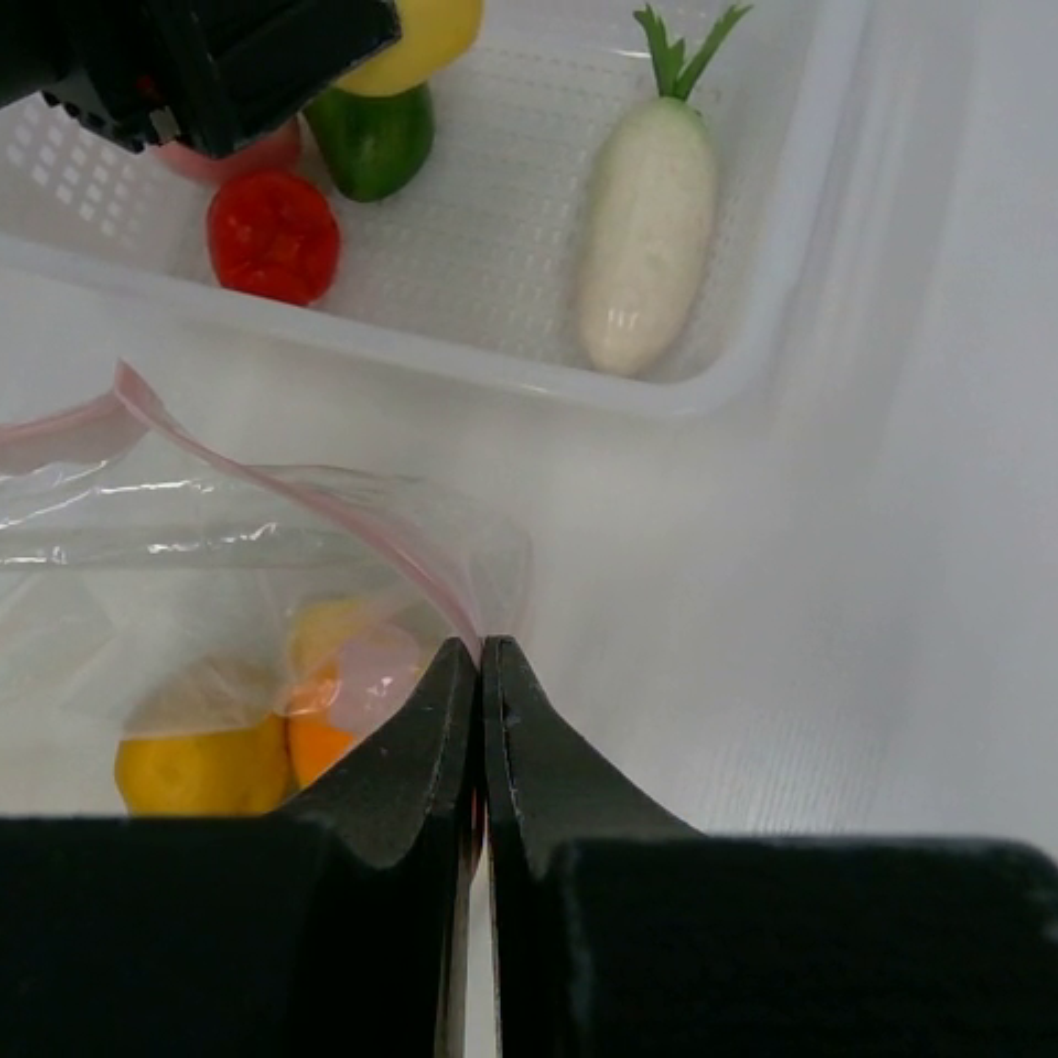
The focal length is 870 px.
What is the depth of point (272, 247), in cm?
38.5
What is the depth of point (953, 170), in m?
0.422
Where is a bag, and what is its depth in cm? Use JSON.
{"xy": [122, 549], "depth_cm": 43.8}
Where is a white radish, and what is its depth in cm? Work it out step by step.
Position in the image: (657, 166)
Opposite edges: (594, 175), (714, 196)
Span in pixels = √((714 - 594)² + (196 - 175)²) = 122 px
Real span ≈ 5.4 cm
Depth = focal length × real span / span in pixels = 870 × 5.4 / 122 = 38.5 cm
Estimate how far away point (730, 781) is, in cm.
37.5
